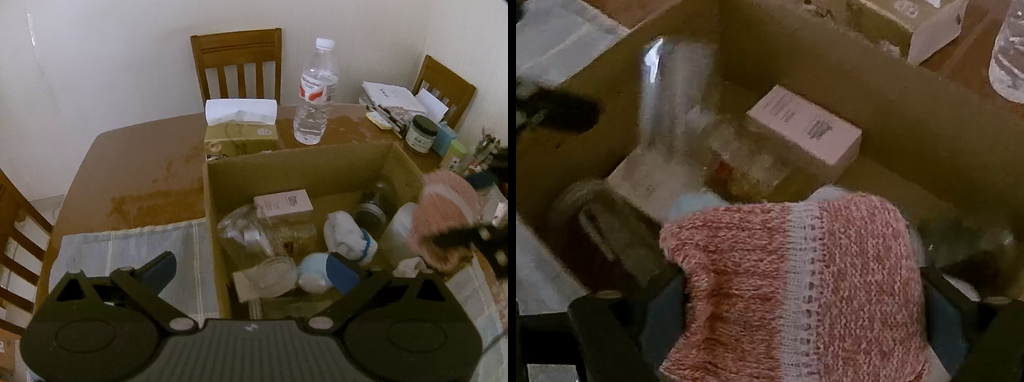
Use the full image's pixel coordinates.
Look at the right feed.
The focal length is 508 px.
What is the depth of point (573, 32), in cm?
47.7
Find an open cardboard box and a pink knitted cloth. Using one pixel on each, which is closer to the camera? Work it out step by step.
Open cardboard box: pixel (931, 111), depth ~ 31.3 cm
Pink knitted cloth: pixel (802, 288), depth ~ 11.7 cm
Depths: 11.7 < 31.3
Closer: pink knitted cloth
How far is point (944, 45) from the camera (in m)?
0.483
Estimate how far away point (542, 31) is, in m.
0.480
